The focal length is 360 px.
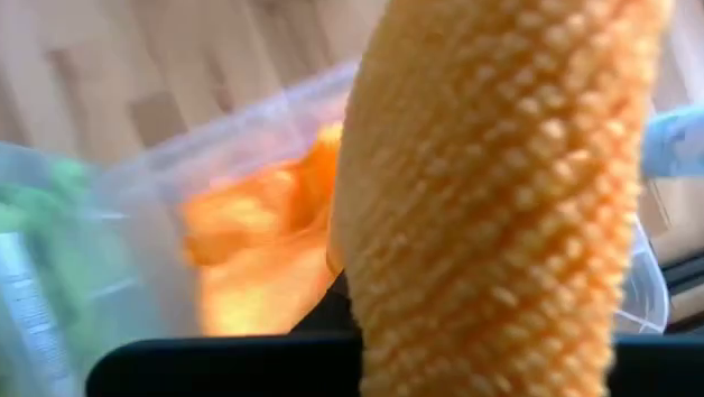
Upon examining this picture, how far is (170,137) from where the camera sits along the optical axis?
0.319m

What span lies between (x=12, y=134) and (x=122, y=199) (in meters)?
0.235

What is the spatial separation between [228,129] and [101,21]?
0.242m

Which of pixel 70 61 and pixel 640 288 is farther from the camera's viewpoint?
pixel 70 61

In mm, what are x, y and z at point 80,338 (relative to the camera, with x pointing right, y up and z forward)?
(-158, -81, 214)

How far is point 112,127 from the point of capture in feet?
1.043

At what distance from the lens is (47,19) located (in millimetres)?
314

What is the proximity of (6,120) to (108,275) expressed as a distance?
0.567 feet

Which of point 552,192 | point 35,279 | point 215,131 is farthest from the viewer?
point 35,279

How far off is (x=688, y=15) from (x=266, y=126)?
1.305 feet

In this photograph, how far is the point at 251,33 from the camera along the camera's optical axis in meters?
0.318

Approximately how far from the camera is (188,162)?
0.577 feet

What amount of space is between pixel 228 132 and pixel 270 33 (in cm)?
18.3

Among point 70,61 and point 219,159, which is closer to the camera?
point 219,159

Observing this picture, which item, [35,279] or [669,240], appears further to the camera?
[669,240]

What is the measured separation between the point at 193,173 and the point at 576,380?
0.180 meters

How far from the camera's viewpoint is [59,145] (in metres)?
0.317

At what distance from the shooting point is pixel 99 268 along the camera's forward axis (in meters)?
0.268

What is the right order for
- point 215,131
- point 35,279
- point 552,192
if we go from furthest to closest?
point 35,279 > point 215,131 > point 552,192

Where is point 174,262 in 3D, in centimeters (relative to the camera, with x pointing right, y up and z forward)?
(-15.5, -5.6, 32.1)

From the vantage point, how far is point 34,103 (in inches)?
12.45

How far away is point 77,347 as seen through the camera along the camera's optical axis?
0.683 feet

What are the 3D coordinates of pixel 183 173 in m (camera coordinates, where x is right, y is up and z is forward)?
(-0.082, 0.012, 0.178)
